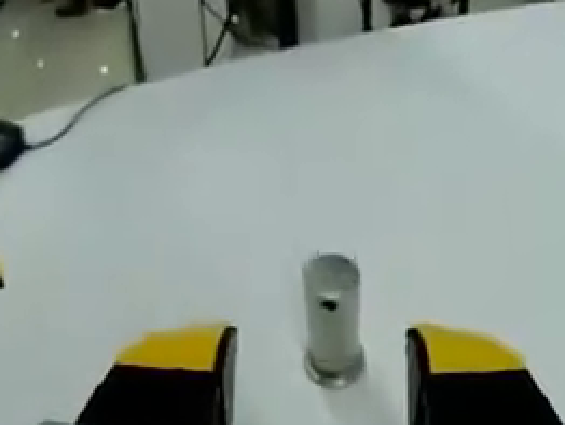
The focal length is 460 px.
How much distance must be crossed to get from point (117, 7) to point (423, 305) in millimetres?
3673

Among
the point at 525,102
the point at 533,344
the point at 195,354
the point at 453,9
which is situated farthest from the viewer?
the point at 453,9

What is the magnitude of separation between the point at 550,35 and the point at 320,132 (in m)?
0.345

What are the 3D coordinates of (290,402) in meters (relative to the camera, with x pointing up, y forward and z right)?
(-0.081, 0.183, 0.002)

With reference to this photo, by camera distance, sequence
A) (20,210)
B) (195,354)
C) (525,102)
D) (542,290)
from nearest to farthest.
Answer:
(195,354) < (542,290) < (20,210) < (525,102)

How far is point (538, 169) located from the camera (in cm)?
27.6

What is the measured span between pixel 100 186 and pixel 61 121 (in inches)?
4.83

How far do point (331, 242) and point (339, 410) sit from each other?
0.324 ft

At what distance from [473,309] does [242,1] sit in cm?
206.5

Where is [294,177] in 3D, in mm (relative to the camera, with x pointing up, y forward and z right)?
(22, 294, 8)

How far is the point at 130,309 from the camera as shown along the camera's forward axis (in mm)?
225

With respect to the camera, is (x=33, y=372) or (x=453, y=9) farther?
(x=453, y=9)

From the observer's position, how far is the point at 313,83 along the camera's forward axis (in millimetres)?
389

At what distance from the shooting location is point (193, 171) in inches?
12.11

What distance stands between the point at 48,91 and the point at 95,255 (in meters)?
2.321

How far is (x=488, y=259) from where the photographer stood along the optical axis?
22.7cm

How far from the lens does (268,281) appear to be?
23.4 centimetres

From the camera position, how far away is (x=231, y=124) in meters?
0.349

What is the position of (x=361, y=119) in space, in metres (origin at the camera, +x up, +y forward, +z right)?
(0.070, 0.339, 0.060)

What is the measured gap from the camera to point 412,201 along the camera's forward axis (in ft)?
0.876

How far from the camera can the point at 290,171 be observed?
0.300m

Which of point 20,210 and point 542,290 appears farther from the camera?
point 20,210

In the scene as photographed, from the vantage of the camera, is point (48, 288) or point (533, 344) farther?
point (48, 288)
